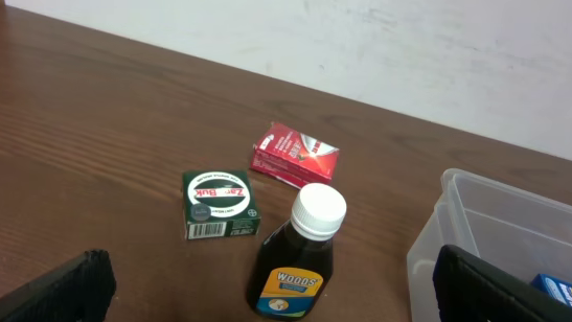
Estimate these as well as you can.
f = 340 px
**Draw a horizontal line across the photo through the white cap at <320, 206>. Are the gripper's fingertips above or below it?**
Below

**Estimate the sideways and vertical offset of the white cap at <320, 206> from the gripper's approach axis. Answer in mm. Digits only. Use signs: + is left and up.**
-32, -45

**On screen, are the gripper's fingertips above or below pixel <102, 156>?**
Below

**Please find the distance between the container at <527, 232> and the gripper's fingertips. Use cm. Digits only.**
33.0

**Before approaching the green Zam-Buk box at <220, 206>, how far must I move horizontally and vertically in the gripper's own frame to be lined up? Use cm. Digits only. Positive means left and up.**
3.9, -10.4

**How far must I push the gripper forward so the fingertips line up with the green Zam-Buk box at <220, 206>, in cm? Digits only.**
16.9

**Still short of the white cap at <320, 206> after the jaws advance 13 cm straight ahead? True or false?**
False

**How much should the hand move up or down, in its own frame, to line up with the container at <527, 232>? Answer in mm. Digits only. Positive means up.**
-138

